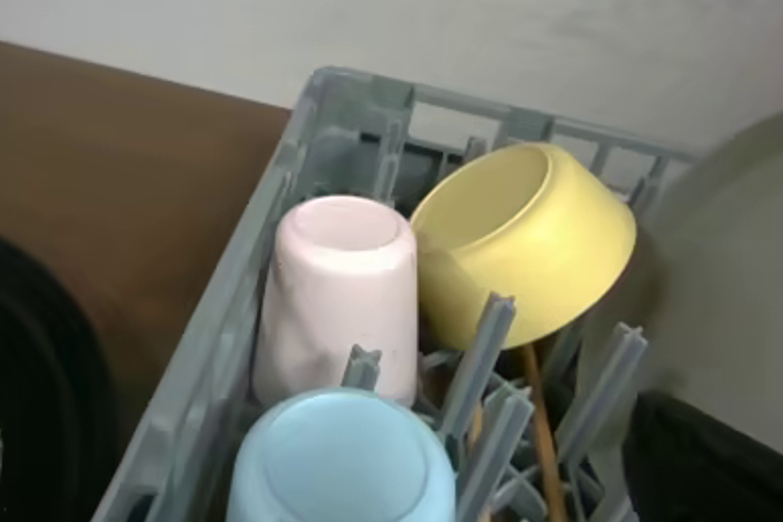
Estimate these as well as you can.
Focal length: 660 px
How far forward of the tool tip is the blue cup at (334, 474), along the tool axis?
Approximately 2 inches.
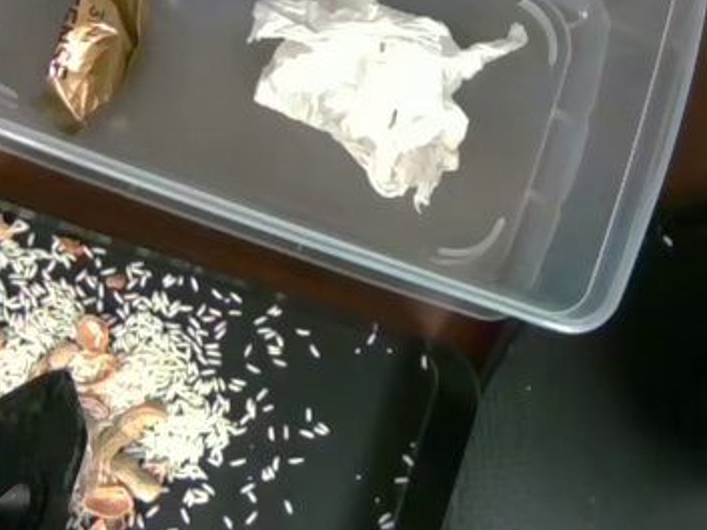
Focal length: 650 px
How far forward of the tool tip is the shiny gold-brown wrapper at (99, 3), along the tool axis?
Approximately 9 inches.
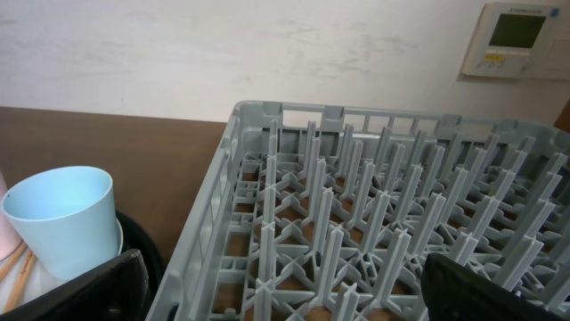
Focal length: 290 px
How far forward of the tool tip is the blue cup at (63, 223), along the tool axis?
Approximately 4 inches.
